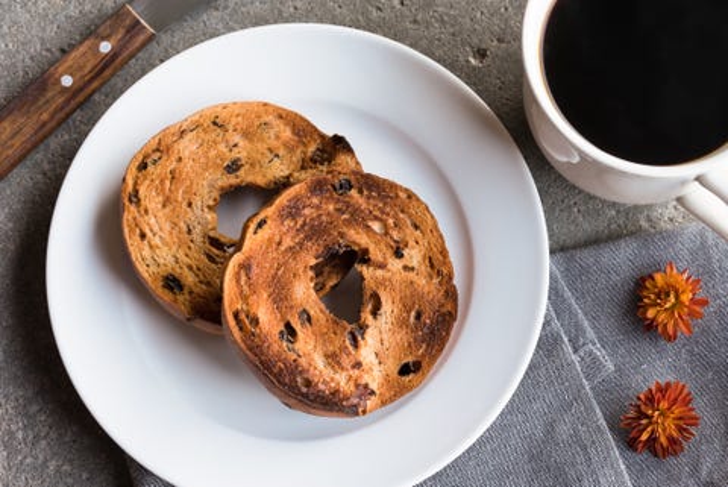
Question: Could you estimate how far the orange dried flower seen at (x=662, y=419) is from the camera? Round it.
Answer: around 0.65 m

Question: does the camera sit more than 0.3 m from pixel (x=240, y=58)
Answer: yep

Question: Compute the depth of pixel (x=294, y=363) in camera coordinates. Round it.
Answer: around 0.59 m

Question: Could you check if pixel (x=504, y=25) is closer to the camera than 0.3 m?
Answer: nope

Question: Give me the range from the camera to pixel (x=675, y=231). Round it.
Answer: around 0.67 m

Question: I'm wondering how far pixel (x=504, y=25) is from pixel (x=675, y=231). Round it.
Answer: around 0.11 m

